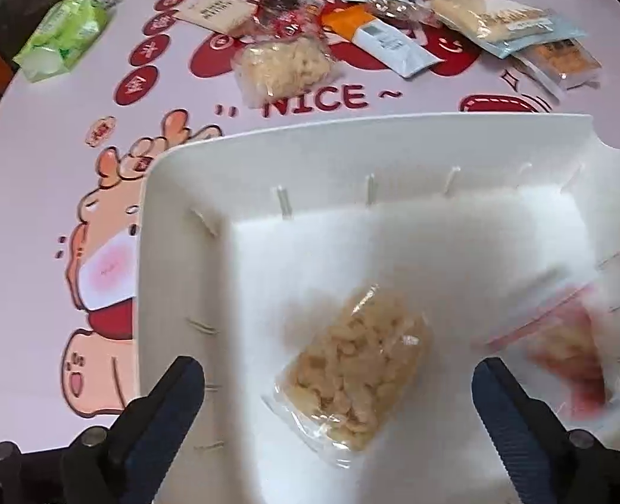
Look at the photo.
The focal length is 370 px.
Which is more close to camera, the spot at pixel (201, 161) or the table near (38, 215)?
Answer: The spot at pixel (201, 161) is in front.
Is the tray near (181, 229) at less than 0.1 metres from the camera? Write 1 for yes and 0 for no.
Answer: 0
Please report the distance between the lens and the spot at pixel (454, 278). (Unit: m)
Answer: Estimated at 0.232 metres.
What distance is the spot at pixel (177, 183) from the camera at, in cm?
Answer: The spot at pixel (177, 183) sits about 20.1 centimetres away.
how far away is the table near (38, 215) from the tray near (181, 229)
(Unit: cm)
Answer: My estimate is 20.6 centimetres.
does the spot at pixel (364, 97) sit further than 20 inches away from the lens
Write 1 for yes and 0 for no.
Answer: 0
